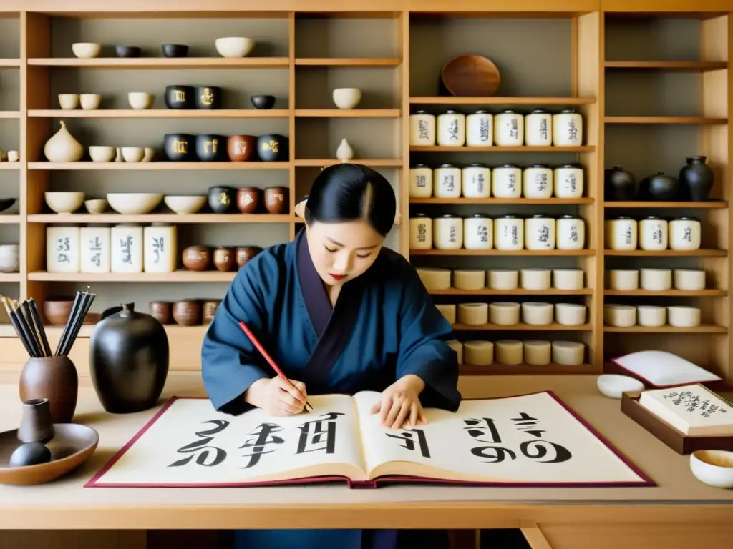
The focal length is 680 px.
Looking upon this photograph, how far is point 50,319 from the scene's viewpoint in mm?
3650

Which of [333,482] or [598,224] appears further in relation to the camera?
[598,224]

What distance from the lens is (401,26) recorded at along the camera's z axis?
11.8ft

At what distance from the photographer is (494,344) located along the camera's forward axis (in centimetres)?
375

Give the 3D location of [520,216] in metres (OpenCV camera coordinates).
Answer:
(0.86, -0.32, 3.79)

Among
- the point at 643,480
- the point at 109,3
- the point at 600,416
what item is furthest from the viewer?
the point at 109,3

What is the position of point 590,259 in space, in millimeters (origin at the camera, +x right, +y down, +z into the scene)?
(1208, -83, 3646)

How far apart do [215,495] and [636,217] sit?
10.9 ft

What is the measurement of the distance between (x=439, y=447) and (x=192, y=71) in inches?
120

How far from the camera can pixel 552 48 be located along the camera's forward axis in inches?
151

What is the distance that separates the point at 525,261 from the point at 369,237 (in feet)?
8.14

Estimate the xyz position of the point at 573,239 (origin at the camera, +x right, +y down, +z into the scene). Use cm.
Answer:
(110, -18, 361)

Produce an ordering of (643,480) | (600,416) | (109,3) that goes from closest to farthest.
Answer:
1. (643,480)
2. (600,416)
3. (109,3)

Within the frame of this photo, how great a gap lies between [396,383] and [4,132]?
3243mm

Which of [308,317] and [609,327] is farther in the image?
[609,327]

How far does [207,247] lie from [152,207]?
0.38 metres

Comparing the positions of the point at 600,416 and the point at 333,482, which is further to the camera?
the point at 600,416

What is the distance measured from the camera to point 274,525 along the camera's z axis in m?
1.15

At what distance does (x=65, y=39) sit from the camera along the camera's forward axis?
380cm

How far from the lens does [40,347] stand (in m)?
1.56

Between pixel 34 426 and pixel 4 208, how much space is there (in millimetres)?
2804

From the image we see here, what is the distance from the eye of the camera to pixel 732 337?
3664 mm

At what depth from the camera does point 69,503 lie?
1151 mm
